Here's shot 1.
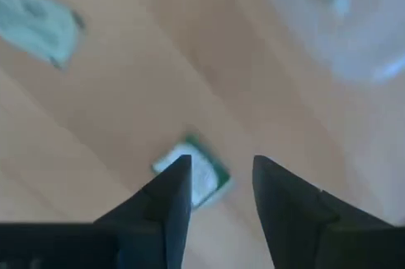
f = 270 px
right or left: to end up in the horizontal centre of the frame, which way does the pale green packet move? Right
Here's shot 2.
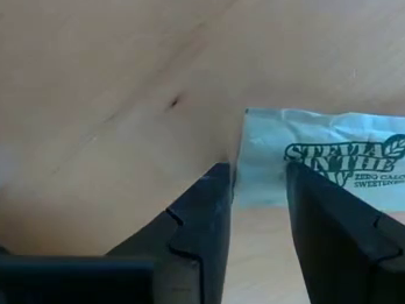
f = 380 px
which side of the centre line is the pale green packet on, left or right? Right
